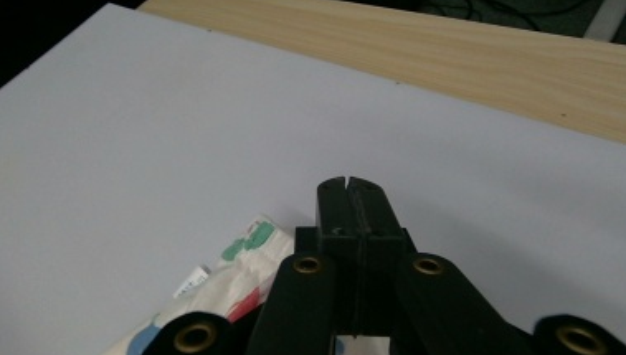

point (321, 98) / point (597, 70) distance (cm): 17.6
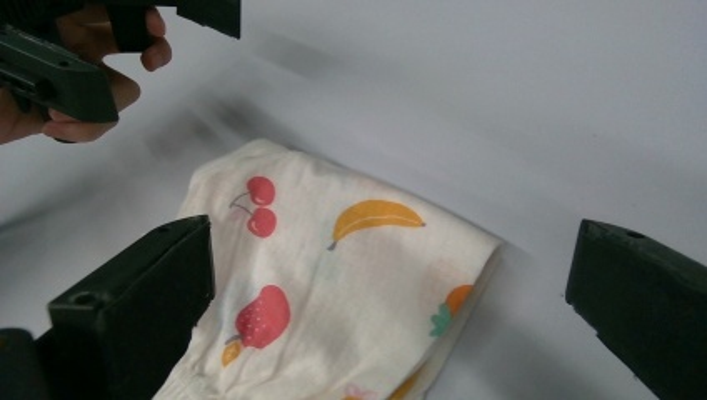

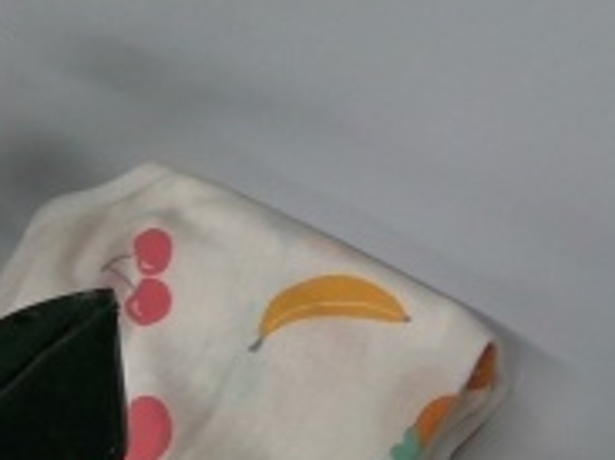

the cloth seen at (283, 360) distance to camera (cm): 20.9
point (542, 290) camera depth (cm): 20.3
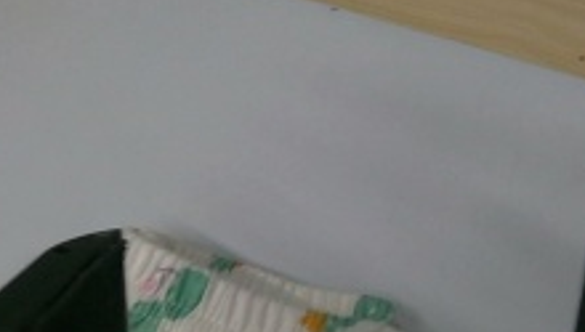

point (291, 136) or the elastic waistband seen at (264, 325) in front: elastic waistband seen at (264, 325)
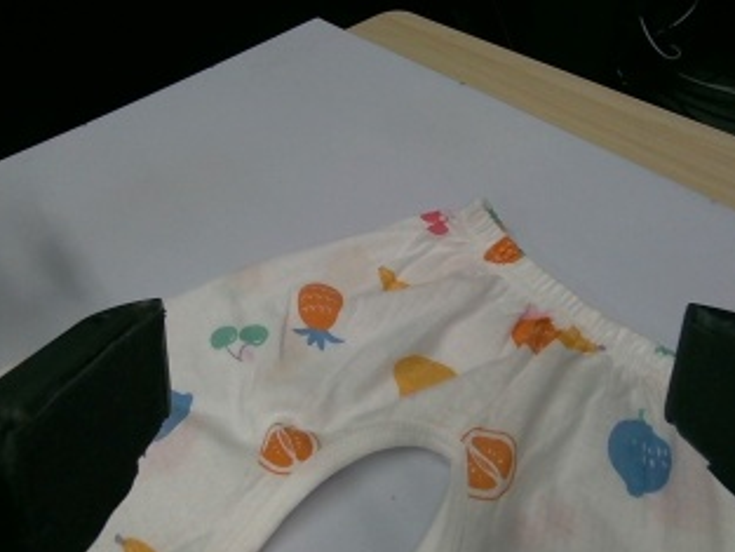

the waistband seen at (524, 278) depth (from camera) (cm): 25.9
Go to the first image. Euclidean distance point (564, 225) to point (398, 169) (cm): 8.0
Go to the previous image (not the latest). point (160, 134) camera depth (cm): 23.0
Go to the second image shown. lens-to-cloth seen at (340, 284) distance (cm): 16.5
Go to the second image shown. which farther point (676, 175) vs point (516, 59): point (516, 59)
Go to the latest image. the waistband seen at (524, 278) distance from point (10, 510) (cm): 23.7
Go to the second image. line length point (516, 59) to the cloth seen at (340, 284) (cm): 15.8
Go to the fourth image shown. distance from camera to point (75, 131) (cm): 24.5
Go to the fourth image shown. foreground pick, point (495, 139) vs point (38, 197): point (495, 139)
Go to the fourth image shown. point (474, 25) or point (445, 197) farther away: point (474, 25)
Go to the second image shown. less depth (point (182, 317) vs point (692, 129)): point (182, 317)
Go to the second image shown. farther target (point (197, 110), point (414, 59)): point (197, 110)
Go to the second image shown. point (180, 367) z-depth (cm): 16.1
